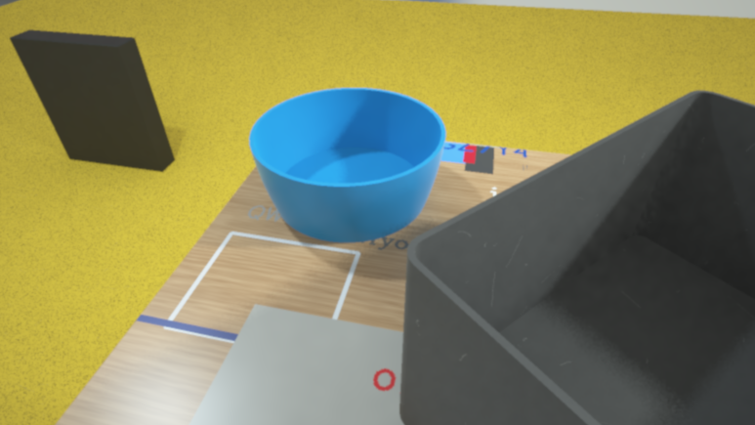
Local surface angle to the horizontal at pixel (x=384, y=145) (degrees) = 75
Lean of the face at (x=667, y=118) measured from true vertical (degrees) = 0
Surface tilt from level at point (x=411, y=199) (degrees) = 79
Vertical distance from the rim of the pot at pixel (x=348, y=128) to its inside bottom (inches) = 2.0
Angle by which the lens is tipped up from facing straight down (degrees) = 50
